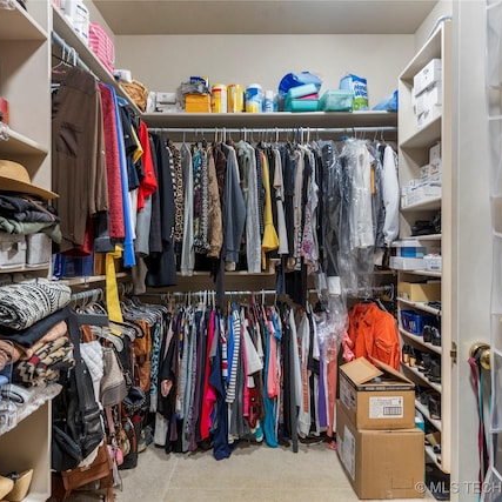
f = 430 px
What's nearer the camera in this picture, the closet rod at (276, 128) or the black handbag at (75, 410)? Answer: black handbag
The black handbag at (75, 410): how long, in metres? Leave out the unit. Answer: 0.62
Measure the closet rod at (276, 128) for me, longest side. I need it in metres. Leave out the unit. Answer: 1.75
